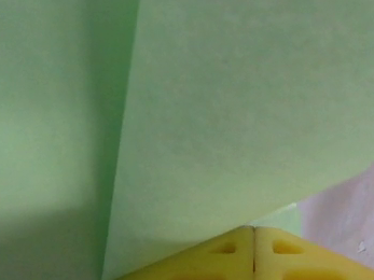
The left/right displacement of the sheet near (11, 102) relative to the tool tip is 28 mm to the left.
